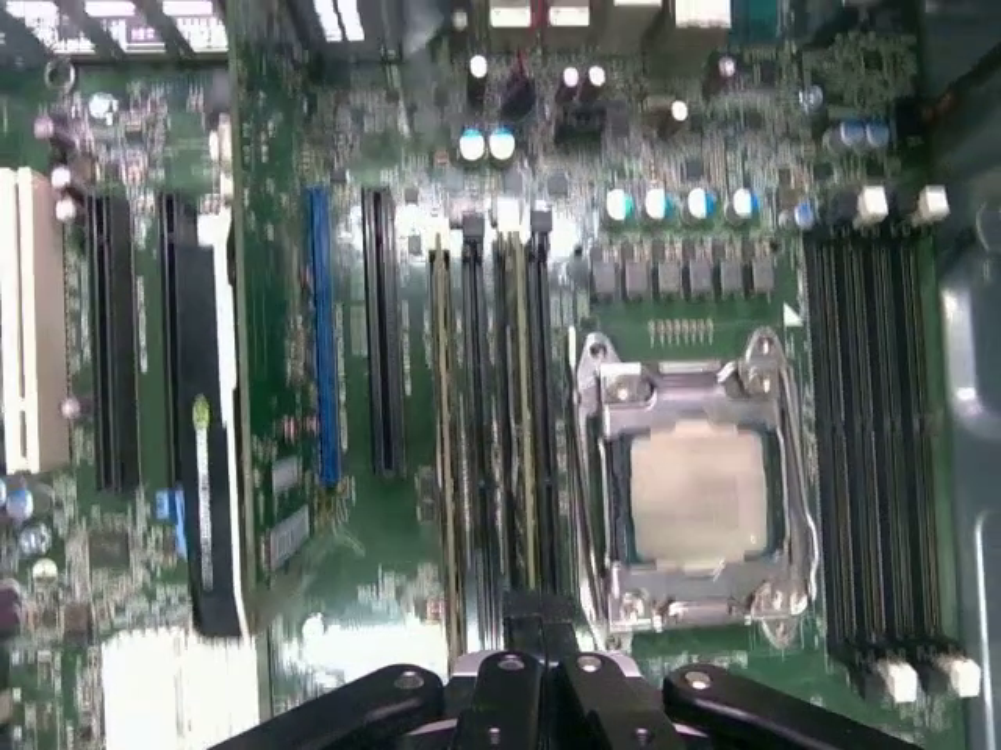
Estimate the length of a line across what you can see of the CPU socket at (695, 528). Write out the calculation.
Physical size ≈ 8.4 cm
Edges: (690, 362), (698, 626)
Size in pixels = sqrt((698 - 690)^2 + (626 - 362)^2) = 264 px
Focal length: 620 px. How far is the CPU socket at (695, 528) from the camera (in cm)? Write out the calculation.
Depth = focal length * physical size / size in pixels = 620 * 8.4 / 264 = 19.7 cm
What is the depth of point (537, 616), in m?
0.141
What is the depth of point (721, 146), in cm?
20.5
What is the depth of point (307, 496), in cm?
16.4
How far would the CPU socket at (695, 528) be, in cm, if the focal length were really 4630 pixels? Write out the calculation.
Depth = focal length * physical size / size in pixels = 4630 * 8.4 / 264 = 147.3 cm
